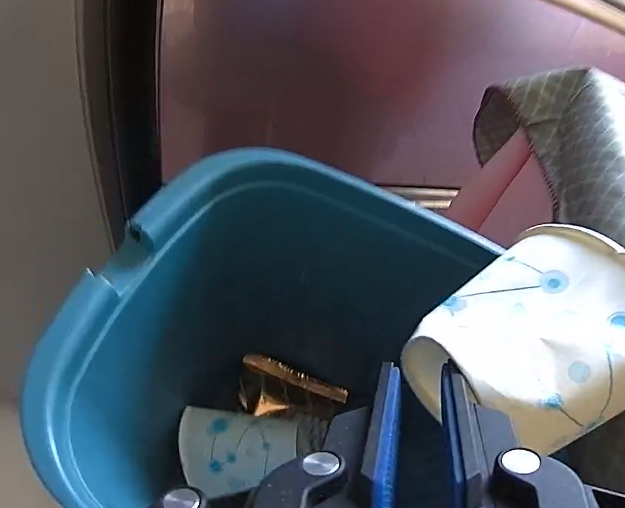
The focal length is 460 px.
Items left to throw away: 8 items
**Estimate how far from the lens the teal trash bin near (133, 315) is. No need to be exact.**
Depth: 19 cm.

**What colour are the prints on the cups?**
Blue

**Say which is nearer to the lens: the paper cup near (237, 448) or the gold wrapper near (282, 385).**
The closer one is the paper cup.

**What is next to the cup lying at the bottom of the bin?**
A shiny gold wrapper is next to it.

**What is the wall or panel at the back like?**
It is a smooth, dark reddish panel.

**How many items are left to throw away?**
There are 8 items left to throw away.

